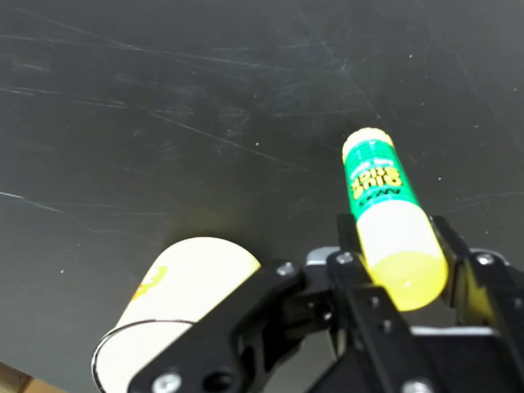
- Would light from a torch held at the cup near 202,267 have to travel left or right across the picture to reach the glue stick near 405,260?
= right
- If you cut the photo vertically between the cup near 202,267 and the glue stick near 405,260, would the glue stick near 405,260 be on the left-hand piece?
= no
